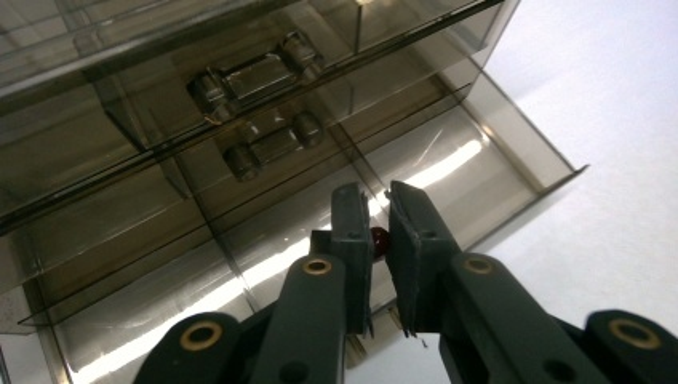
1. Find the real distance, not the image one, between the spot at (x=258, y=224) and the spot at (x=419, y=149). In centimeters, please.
About 9.1 centimeters, straight-line.
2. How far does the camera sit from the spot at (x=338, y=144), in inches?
6.8 inches, roughly.
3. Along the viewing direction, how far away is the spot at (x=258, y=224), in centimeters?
It's roughly 16.2 centimeters from the lens.
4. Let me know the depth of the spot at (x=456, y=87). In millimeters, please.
Roughly 187 millimeters.
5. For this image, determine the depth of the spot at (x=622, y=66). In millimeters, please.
215 millimeters, roughly.
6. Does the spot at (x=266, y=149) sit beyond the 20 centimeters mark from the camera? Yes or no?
no
